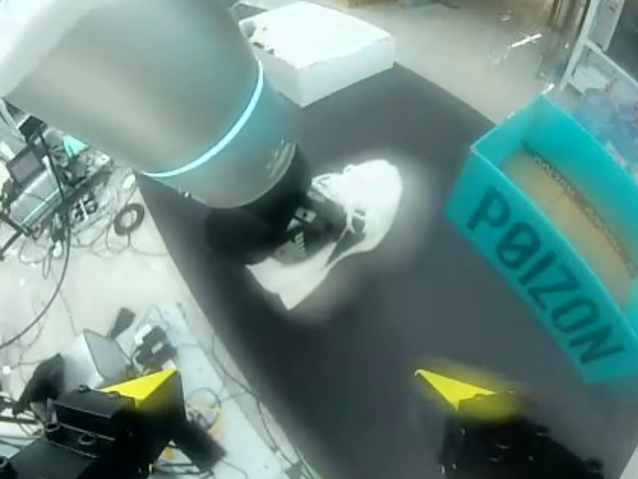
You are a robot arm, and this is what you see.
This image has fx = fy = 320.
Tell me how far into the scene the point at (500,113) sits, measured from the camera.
About 177.3 centimetres

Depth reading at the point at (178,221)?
About 54.3 centimetres

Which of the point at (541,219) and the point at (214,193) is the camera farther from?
The point at (541,219)

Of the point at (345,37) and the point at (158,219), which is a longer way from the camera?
The point at (345,37)

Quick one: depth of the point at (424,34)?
About 228.4 centimetres

